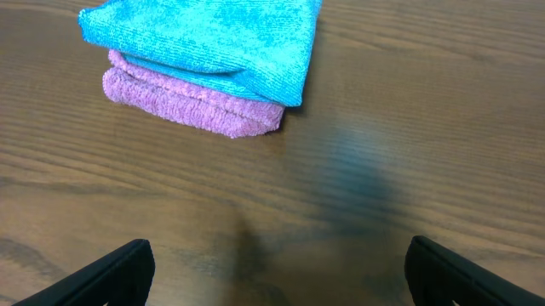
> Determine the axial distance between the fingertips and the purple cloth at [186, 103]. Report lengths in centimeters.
Something like 14.0cm.
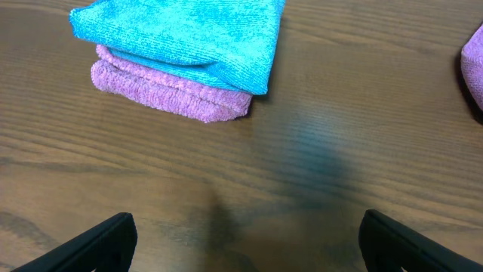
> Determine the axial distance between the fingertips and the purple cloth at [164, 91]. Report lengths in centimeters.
Something like 14.0cm.
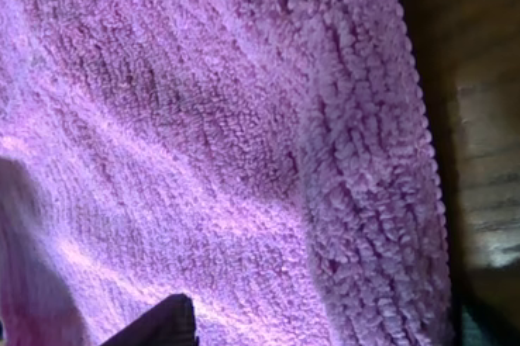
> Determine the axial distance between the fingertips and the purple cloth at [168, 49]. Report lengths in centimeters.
Something like 5.0cm.
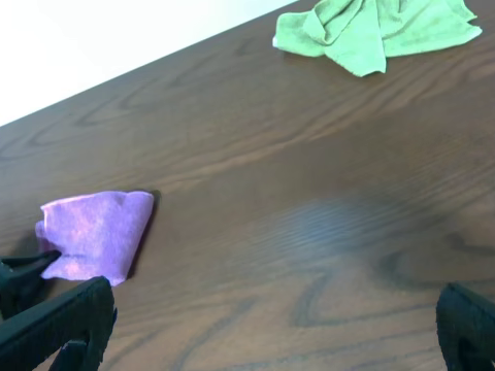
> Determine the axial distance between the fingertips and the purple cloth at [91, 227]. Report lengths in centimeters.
Something like 28.8cm.
